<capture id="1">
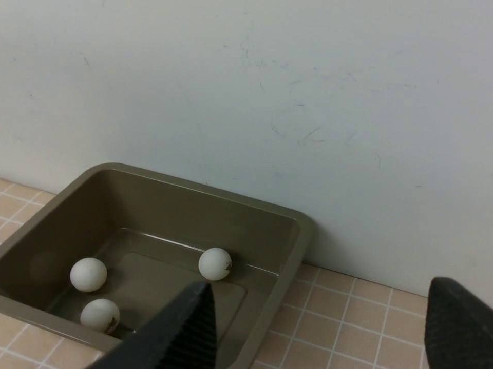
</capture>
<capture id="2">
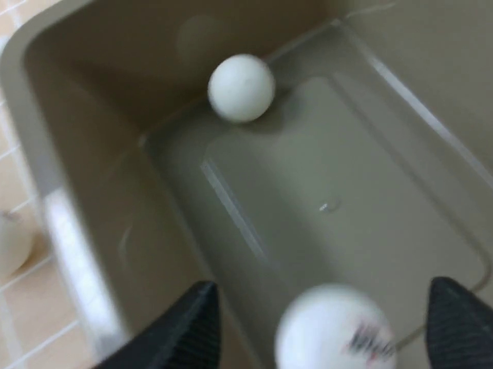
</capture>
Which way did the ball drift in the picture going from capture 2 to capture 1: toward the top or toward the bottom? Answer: Toward the bottom
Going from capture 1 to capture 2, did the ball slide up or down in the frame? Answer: Up
